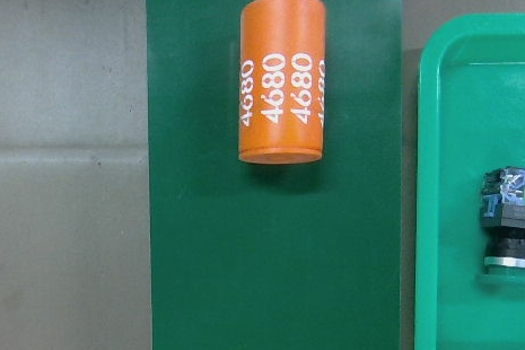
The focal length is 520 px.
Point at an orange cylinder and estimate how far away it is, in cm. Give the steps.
Location: (281, 25)
Edges: (239, 78), (324, 78)
Size in pixels = 324 - 239 = 85 px
Real size ≈ 4.6 cm
Distance from the camera = focal length · real size / size in pixels = 520 · 4.6 / 85 = 28.1 cm
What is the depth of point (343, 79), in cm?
30.4
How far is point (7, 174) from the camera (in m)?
0.39
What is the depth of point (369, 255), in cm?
31.0
